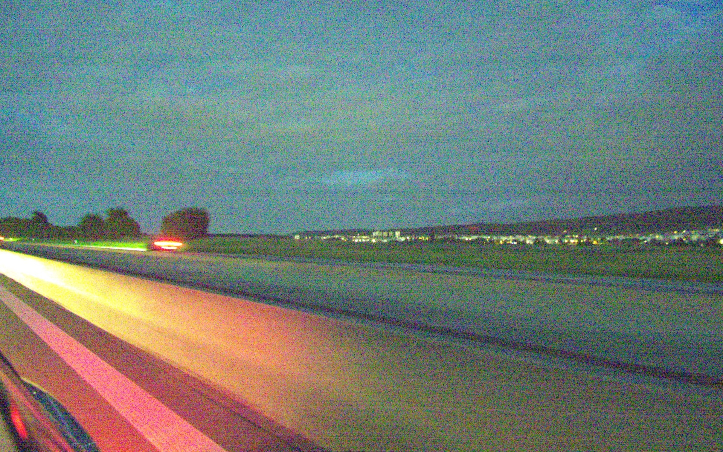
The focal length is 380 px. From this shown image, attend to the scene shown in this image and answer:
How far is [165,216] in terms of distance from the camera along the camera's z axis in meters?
61.5

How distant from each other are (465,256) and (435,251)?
5.43 m

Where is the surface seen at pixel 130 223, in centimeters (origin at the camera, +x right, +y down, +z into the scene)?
(-4567, -25, 7615)

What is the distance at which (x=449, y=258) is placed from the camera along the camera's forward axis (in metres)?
26.6

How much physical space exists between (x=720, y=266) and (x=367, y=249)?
23181 millimetres

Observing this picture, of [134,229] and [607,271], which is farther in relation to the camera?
[134,229]

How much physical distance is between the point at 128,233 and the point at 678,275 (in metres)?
84.0

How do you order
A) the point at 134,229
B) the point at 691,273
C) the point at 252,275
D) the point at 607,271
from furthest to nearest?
the point at 134,229, the point at 607,271, the point at 691,273, the point at 252,275

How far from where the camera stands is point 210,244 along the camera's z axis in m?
49.0

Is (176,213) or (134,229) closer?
(176,213)

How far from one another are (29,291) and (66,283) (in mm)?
2990

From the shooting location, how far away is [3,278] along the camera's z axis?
12.9m

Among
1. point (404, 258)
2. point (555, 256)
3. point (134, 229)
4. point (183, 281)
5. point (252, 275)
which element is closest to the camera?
point (252, 275)

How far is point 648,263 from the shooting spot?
17903 mm

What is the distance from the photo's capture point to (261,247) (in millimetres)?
39786

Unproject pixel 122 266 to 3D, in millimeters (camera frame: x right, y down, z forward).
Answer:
(-9259, 1591, 14935)

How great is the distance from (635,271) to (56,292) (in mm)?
20973

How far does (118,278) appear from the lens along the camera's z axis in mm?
12863

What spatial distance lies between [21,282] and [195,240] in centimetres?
4700

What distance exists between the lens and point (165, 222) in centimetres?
6104

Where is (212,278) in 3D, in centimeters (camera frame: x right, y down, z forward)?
(-390, 141, 1023)

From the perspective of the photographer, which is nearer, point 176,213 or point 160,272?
point 160,272

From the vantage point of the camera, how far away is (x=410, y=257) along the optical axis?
2793cm
